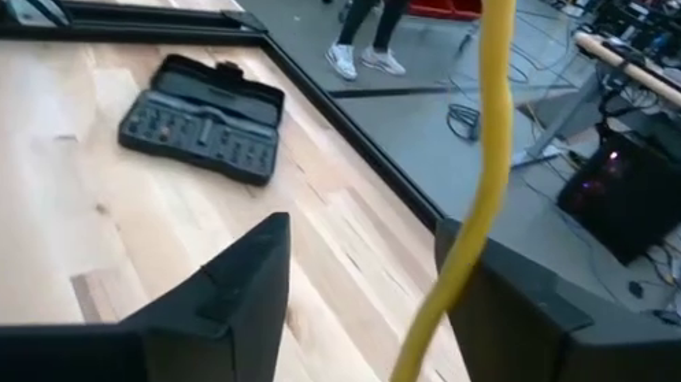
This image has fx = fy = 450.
Moving straight along its axis, the tool tip reaches the level of the dark tool case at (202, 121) after 37 centimeters.
Centering the tool tip on the dark tool case calls for a sideways translation of 14 centimeters left.
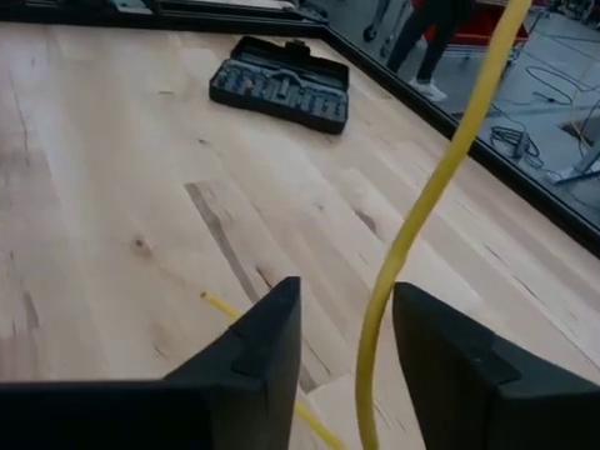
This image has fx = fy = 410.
Moving straight along its axis, the tool tip reaches the level of the dark tool case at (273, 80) after 41 centimeters.
Centering the tool tip on the dark tool case calls for a sideways translation of 6 centimeters left.
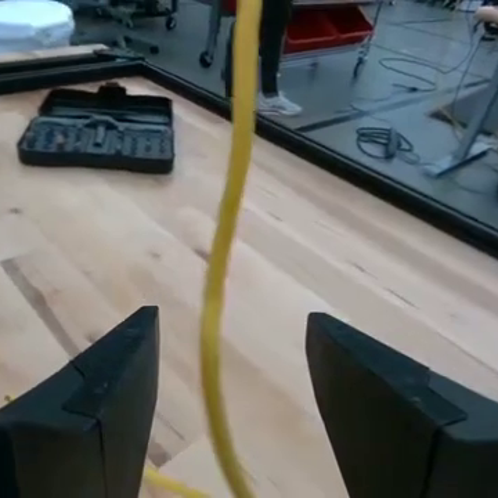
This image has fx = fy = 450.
Moving straight along its axis, the tool tip reaches the level of the dark tool case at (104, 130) after 41 centimeters.
Centering the tool tip on the dark tool case calls for a sideways translation of 11 centimeters left.
